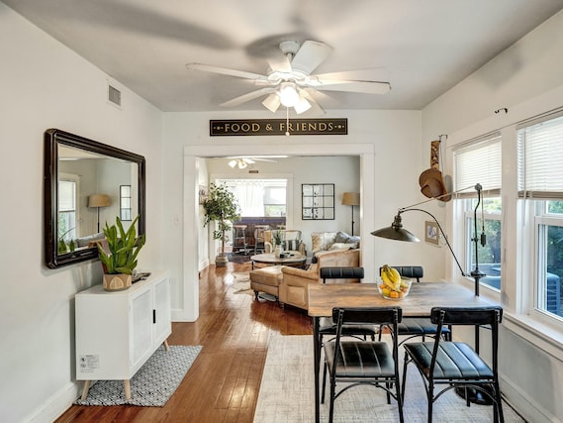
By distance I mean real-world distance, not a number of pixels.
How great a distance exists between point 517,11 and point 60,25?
2760mm

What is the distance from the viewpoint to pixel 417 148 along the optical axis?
3832 mm

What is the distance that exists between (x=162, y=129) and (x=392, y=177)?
9.37 ft

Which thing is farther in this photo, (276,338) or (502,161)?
(276,338)

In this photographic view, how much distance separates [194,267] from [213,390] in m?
1.73

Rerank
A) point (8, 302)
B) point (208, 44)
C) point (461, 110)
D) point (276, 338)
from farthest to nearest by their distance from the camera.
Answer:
1. point (276, 338)
2. point (461, 110)
3. point (208, 44)
4. point (8, 302)

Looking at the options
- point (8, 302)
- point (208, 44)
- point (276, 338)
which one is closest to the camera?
point (8, 302)

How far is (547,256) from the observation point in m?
2.02

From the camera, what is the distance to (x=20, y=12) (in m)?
1.95

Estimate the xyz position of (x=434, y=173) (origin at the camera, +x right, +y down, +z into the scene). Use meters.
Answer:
(1.57, -0.38, 3.19)

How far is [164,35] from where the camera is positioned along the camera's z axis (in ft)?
7.07

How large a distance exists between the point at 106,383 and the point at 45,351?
0.69 metres

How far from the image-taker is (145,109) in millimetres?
3560

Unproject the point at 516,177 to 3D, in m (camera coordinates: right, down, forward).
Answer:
(1.60, -0.23, 2.11)

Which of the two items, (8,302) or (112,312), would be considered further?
(112,312)

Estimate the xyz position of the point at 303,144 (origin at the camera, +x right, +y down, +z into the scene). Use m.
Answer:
(0.27, -0.81, 3.85)

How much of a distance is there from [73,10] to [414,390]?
11.2ft

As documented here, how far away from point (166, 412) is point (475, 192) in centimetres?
295

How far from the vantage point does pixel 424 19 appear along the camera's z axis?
6.26 ft

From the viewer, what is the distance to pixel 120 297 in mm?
2399

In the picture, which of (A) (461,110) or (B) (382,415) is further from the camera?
(A) (461,110)

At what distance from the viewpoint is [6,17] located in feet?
6.22

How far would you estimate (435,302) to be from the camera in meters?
2.19
